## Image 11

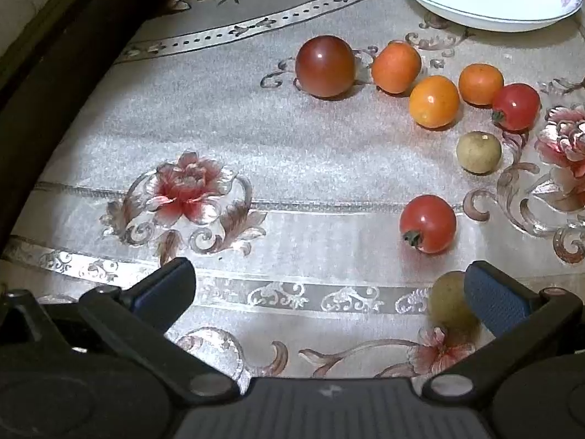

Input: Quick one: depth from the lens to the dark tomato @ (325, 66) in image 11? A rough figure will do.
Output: About 0.26 meters.
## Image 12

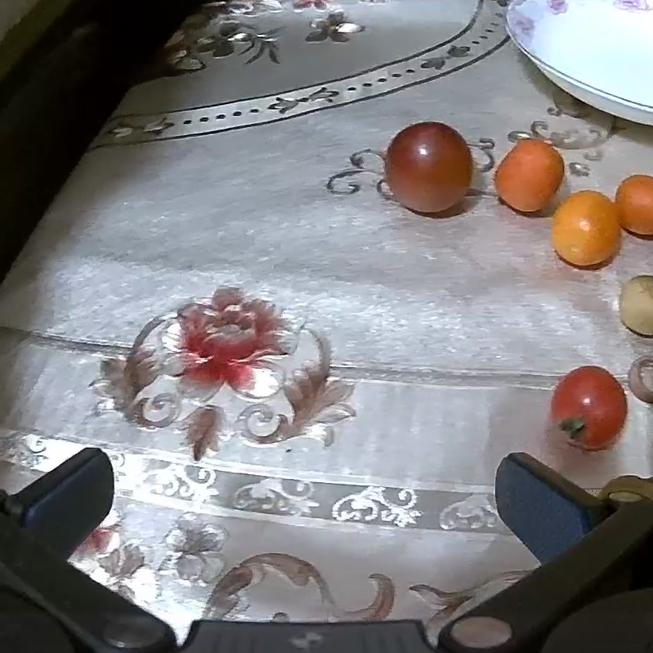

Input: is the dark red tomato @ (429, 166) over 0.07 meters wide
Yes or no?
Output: No.
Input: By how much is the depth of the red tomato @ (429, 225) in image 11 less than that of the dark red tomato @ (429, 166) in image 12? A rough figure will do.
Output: 0.06 meters.
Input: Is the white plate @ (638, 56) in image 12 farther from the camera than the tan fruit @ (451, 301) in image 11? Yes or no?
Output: Yes.
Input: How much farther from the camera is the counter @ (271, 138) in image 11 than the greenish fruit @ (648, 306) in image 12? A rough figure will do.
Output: 0.06 meters.
